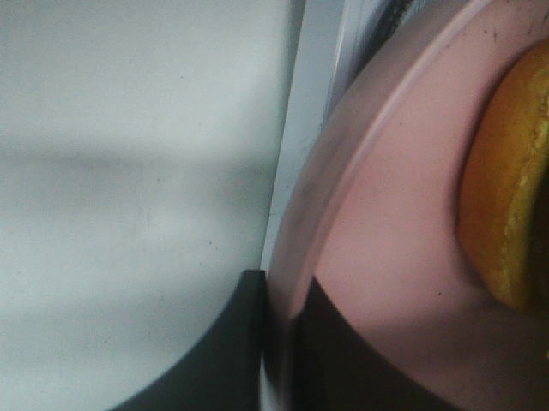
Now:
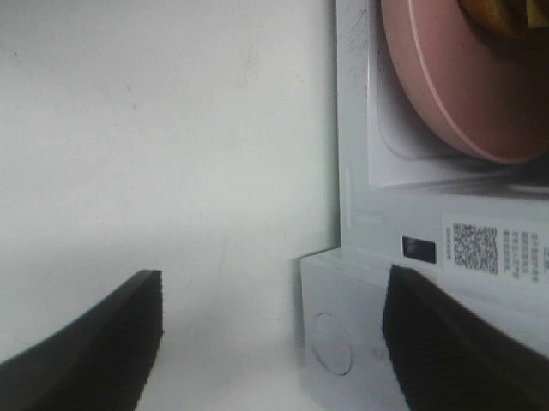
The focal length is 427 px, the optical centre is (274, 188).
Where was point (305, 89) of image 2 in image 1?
[217, 264]
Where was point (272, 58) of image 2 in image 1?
[172, 229]
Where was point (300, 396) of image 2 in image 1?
out of view
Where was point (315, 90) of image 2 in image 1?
[231, 264]
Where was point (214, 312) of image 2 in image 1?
out of view
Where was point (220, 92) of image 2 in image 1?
[79, 281]
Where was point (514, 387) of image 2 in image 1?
on the gripper
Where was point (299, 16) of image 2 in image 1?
[223, 173]
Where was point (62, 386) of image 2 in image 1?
on the gripper
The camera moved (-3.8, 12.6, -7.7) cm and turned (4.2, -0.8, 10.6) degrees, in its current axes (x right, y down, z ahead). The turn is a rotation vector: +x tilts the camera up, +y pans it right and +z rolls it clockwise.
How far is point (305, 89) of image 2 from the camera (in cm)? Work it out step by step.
Match in image 1: (217, 264)
Lens distortion: small
Without the rotation = (217, 264) rotated by (-4.2, 0.8, -10.6) degrees = (240, 305)
Parallax in y = 305 − 89 = 216 px
Pixels from centre = 305 − 188 = 117 px
Depth = (focal length × move down − pixels from centre × move ahead) / parallax = (427 × 12.6 − 117 × (-7.7)) / 216 = (5380.2 − (-900.9)) / 216 = 6281.1 / 216 = 29.1 cm
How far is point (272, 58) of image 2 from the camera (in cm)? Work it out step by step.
Match in image 1: (172, 229)
Lens distortion: small
Without the rotation = (172, 229) rotated by (-4.2, 0.8, -10.6) degrees = (189, 278)
Parallax in y = 278 − 58 = 220 px
Pixels from centre = 278 − 188 = 90 px
Depth = (focal length × move down − pixels from centre × move ahead) / parallax = (427 × 12.6 − 90 × (-7.7)) / 220 = (5380.2 − (-693)) / 220 = 6073.2 / 220 = 27.6 cm
